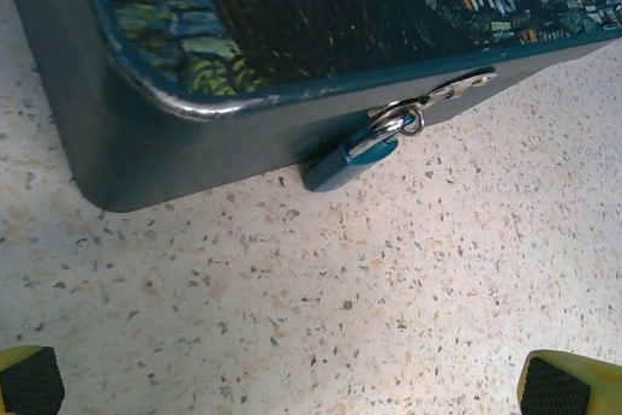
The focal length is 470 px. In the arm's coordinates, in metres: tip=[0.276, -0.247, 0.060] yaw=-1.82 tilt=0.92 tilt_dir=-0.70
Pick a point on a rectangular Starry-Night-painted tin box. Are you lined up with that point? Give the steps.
Rectangular Starry-Night-painted tin box: pixel (214, 48)
Going straight down, the gripper lands at: (203, 369)
Error right in the picture ≈ -0.027 m (measured parallel to the ground, though from here the point appears right of the landing spot)
Error up in the picture ≈ 0.051 m
Picture right, in the arm's axes = (cos(yaw), sin(yaw)) = (cos(-1.82), sin(-1.82)) = (-0.247, -0.969)
Picture up, in the arm's axes = (-sin(yaw), cos(yaw)) = (0.969, -0.247)
Move = error right × picture right + error up × picture up = -0.027 × (-0.247, -0.969) + 0.051 × (0.969, -0.247) = (0.056, 0.014) m
Target = tip + move = (0.276, -0.247) + (0.056, 0.014) = (0.332, -0.233) m
Distance to move = √(0.056² + 0.014²) = 0.058 m
Lined up (within 0.02 m)? 0.058 ≥ 0.02, so no
